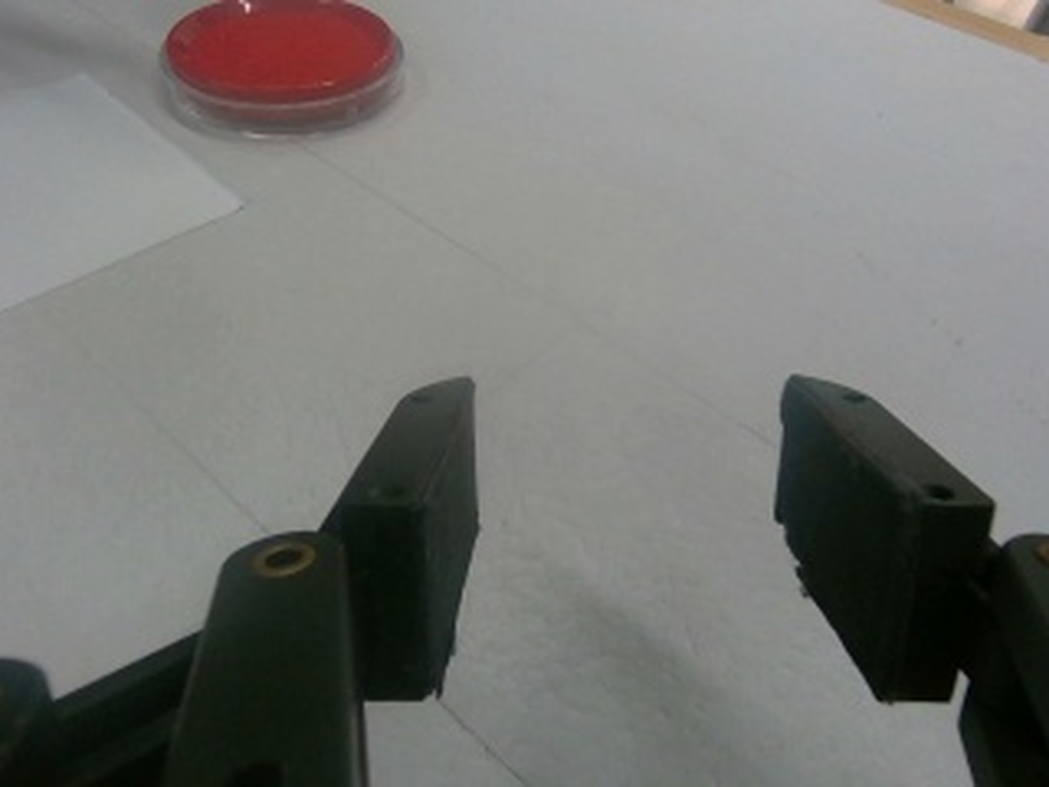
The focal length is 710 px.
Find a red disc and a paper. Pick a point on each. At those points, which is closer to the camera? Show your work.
Red disc: pixel (270, 50), depth ≈ 24.0 cm
Paper: pixel (27, 181), depth ≈ 20.4 cm
Comparison: 20.4 < 24.0
Closer: paper
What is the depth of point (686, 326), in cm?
19.2
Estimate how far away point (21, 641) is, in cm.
12.2
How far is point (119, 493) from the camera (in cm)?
14.3
